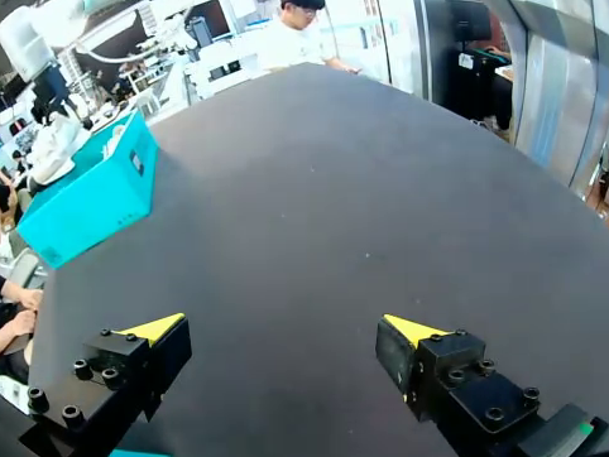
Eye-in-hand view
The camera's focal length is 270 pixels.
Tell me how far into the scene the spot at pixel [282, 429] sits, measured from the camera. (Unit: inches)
About 7.3 in from the camera.
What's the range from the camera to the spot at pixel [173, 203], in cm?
Somewhere near 44.9 cm.
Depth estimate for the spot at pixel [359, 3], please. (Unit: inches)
About 107.0 in.
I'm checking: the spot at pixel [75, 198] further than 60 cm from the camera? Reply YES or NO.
NO
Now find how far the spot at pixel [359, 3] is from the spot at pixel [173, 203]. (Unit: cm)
Estimated: 400.2 cm.
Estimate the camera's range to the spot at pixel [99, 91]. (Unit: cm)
Roughly 350.5 cm from the viewpoint.
